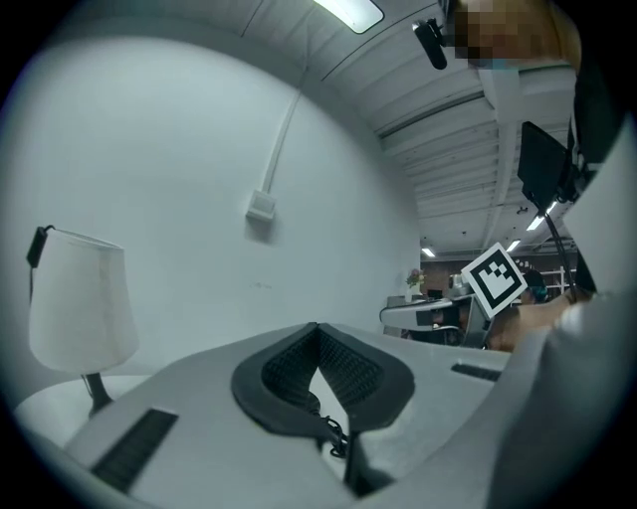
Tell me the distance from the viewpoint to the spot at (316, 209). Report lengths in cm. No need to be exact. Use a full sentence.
By my estimate, the spot at (316, 209) is 68 centimetres from the camera.
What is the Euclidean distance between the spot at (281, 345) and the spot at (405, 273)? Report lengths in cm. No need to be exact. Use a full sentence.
Measured point to point, the spot at (281, 345) and the spot at (405, 273) are 161 centimetres apart.
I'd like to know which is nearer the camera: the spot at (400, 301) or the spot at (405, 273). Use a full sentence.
Of the spot at (400, 301) and the spot at (405, 273), the shallower in depth is the spot at (400, 301).
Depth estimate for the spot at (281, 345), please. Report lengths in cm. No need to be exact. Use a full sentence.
The range from the camera to the spot at (281, 345) is 8 centimetres.
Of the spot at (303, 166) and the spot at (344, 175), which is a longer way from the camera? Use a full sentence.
From the camera's viewpoint, the farther of the spot at (303, 166) and the spot at (344, 175) is the spot at (344, 175).
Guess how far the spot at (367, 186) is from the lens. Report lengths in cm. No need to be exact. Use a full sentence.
The camera is separated from the spot at (367, 186) by 101 centimetres.
